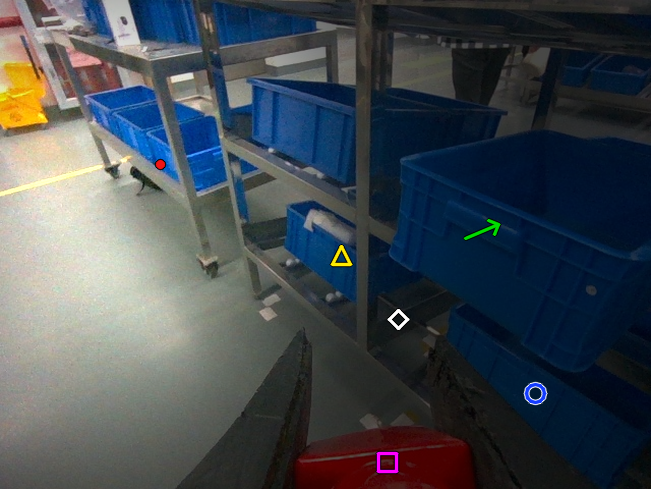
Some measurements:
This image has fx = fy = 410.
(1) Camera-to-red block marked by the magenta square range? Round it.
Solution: 7 centimeters
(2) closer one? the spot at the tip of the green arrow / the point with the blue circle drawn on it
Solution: The spot at the tip of the green arrow
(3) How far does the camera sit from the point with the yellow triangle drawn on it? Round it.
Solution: 121 centimeters
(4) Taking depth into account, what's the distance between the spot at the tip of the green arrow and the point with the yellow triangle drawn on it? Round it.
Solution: 75 centimeters
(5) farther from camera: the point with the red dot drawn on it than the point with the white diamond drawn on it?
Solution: Yes
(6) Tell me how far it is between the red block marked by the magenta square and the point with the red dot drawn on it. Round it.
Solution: 194 centimeters
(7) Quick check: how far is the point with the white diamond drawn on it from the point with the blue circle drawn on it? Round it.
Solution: 40 centimeters
